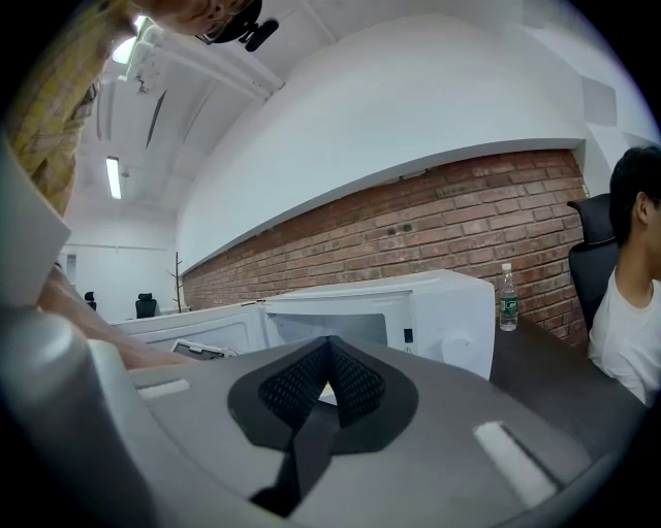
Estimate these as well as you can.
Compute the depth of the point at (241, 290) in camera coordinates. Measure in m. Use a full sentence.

The z-distance from the camera to the point at (241, 290) is 1.288 metres.

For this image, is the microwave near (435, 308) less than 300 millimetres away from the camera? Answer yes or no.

yes

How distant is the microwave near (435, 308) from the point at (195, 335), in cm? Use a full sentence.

The actual distance between the point at (195, 335) and the microwave near (435, 308) is close to 39.5 centimetres.

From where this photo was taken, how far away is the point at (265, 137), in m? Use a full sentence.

The point at (265, 137) has a depth from the camera of 0.933 metres.

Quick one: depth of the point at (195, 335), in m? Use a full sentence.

From the viewpoint of this photo, the point at (195, 335) is 0.227 metres away.

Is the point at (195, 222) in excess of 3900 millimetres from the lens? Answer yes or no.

no

